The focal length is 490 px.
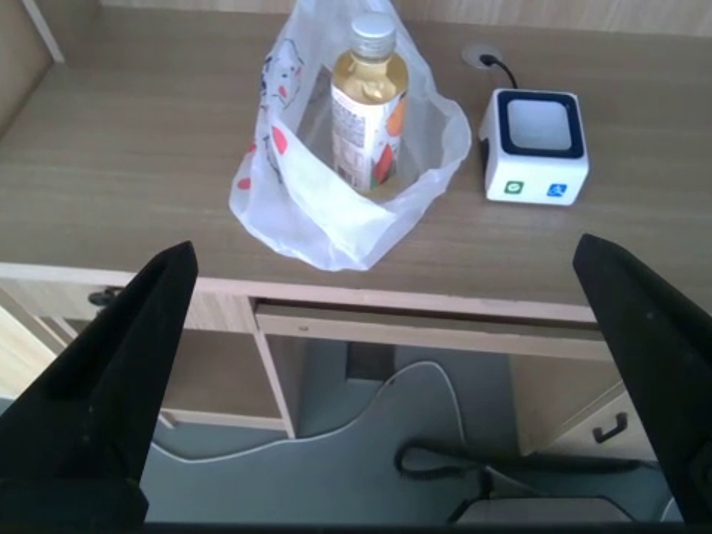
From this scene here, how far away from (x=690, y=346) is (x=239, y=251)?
0.430 meters

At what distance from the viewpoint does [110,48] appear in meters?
0.671

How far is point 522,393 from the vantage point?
106.4 centimetres

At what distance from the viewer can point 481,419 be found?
109.1 cm

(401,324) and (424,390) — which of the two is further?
(424,390)

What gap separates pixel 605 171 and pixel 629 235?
0.093 meters

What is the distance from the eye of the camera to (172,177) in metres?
0.535

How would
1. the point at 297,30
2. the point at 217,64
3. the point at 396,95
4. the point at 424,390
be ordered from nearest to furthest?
the point at 396,95 < the point at 297,30 < the point at 217,64 < the point at 424,390

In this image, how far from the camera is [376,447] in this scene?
104.5 centimetres

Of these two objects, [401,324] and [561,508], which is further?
[561,508]

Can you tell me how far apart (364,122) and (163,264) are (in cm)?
36.1

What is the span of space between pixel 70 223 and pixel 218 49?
13.15 inches

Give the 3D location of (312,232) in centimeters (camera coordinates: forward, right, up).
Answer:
(45.8, -4.1, 3.2)

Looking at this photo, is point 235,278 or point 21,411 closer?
point 21,411

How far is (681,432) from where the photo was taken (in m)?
0.089

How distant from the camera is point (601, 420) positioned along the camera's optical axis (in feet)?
2.498

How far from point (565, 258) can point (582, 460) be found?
75.2cm

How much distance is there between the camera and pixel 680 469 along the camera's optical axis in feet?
0.294

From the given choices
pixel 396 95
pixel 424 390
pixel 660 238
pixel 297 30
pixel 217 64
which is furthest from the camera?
pixel 424 390

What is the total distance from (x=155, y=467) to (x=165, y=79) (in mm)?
794

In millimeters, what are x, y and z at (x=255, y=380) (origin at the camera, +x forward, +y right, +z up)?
(1021, -213, -242)

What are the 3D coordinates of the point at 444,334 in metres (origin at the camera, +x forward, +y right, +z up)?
(0.567, 0.102, -0.079)

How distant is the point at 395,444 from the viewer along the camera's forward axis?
1.051 m
